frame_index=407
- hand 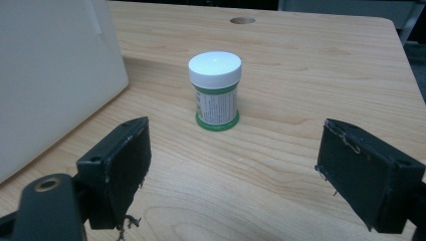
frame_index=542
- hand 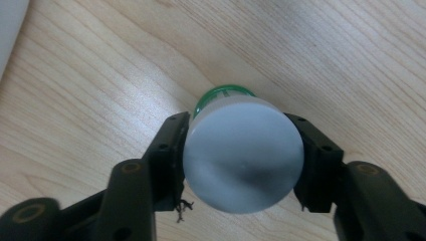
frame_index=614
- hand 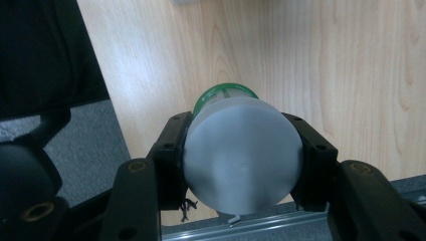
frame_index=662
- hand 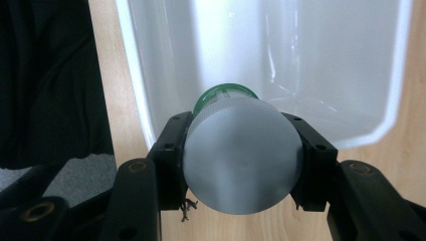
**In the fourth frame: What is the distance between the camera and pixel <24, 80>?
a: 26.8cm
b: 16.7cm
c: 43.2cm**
a

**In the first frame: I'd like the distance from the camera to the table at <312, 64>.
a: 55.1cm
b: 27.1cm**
b

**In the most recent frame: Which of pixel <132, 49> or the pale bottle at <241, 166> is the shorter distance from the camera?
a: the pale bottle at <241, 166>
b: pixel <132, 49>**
a

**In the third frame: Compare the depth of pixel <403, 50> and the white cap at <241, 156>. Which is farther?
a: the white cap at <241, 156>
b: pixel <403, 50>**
b

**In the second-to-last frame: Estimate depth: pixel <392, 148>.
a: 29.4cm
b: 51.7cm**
a

